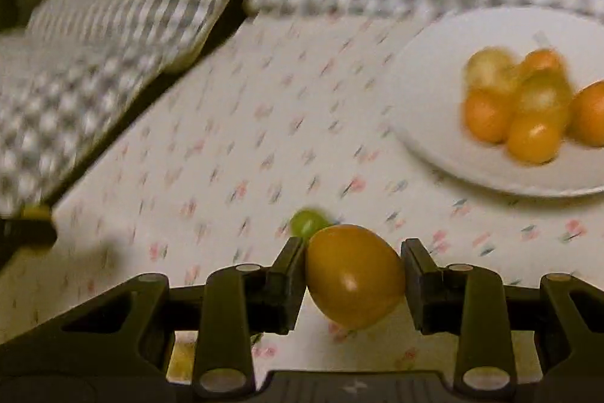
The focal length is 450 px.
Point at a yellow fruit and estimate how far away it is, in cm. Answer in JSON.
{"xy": [355, 272], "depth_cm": 12.1}
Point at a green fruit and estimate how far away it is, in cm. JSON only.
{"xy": [302, 221], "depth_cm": 26.9}
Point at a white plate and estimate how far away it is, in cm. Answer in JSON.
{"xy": [425, 77], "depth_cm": 33.0}
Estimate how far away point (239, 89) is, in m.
0.422
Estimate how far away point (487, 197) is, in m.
0.281
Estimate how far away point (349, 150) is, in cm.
33.6
